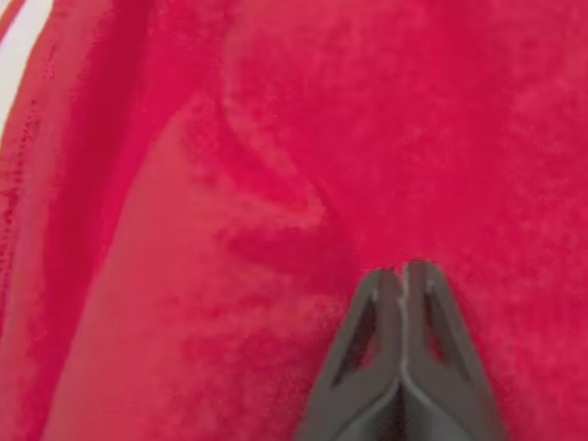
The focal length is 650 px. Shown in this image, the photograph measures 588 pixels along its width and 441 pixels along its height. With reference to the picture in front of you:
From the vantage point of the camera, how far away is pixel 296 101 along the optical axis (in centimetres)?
11.7

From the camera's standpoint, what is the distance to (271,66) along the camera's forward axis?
121 millimetres

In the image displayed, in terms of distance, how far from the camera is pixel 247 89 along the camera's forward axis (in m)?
0.123

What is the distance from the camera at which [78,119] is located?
13.7 centimetres

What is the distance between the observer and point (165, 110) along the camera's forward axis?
134 millimetres

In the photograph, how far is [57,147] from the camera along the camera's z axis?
0.441 ft
